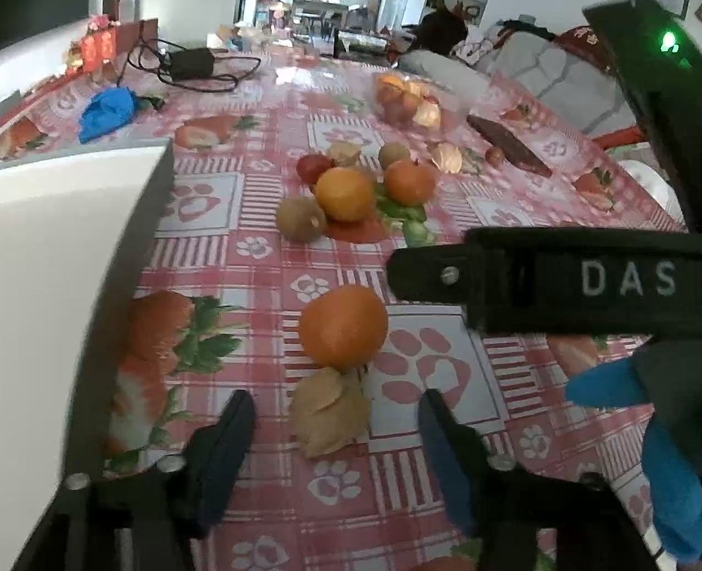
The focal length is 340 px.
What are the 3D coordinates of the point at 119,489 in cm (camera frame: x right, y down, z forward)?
(-5.5, 4.8, 5.5)

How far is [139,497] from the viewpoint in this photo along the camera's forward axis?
0.178 ft

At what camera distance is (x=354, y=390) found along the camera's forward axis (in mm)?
125

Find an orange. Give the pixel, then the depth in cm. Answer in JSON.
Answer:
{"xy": [343, 326], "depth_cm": 12.2}

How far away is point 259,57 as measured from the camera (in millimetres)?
524

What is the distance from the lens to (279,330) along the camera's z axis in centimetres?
14.7

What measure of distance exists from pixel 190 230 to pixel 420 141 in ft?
0.883

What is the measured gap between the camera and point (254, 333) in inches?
5.62

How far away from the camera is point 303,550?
8.7 cm

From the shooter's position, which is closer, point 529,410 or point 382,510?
point 382,510

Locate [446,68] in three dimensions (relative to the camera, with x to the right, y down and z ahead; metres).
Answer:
(0.613, -1.378, 1.761)

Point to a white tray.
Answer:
(13, 276)

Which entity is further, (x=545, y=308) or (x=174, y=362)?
(x=174, y=362)

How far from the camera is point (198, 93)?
347mm

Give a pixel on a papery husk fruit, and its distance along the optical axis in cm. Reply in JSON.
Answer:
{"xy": [330, 410], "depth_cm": 11.6}

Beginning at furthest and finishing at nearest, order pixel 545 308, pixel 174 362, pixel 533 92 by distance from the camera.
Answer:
pixel 533 92, pixel 174 362, pixel 545 308

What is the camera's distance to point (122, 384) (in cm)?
11.1

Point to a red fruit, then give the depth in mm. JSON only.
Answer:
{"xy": [313, 168], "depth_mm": 224}

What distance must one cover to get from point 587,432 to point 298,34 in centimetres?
130.9

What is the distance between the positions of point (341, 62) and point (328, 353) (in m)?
0.665

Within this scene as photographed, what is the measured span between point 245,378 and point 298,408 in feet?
0.085
